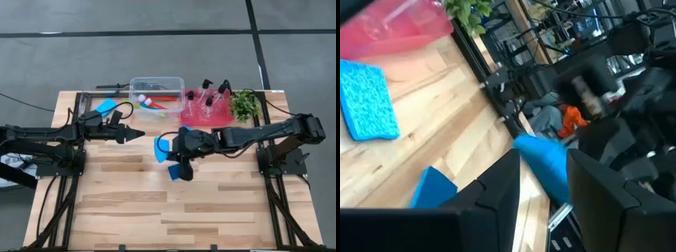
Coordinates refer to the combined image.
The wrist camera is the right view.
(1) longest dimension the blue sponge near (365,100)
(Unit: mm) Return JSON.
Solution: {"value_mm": 105}
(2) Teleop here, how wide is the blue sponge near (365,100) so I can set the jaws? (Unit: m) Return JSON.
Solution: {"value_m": 0.064}
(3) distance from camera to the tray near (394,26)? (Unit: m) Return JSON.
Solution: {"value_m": 0.393}
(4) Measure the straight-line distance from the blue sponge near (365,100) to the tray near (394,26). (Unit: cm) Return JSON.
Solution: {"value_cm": 15.4}
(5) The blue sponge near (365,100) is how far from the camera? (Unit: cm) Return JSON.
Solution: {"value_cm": 30.6}
